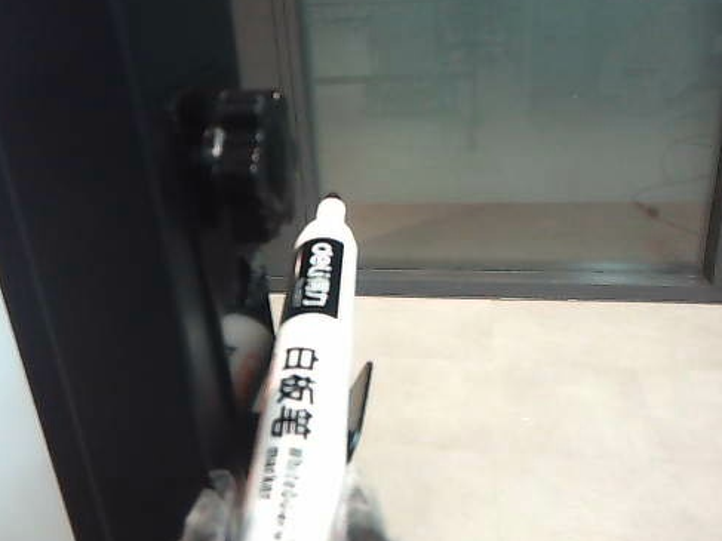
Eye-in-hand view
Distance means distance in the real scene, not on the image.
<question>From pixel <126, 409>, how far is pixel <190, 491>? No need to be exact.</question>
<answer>2 centimeters.</answer>
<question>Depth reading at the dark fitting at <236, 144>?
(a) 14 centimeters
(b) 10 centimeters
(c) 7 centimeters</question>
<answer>b</answer>
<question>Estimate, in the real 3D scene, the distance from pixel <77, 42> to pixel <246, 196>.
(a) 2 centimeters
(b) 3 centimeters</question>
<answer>b</answer>
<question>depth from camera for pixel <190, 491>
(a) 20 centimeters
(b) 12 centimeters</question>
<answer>b</answer>
